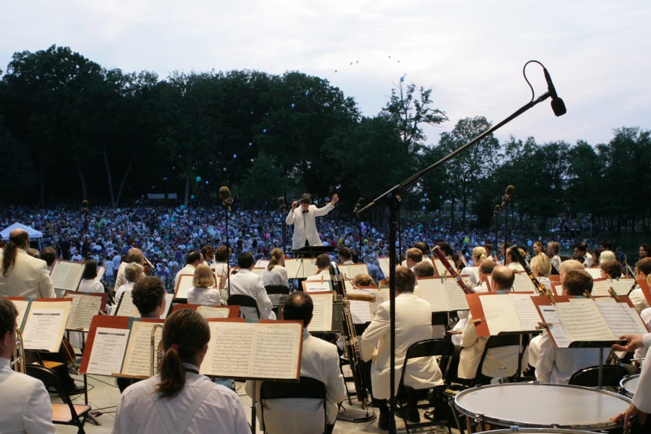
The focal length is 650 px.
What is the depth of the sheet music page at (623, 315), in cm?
440.6
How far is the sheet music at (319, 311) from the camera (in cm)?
645.7
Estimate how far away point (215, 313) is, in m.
5.58
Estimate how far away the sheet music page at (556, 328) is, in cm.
457.0
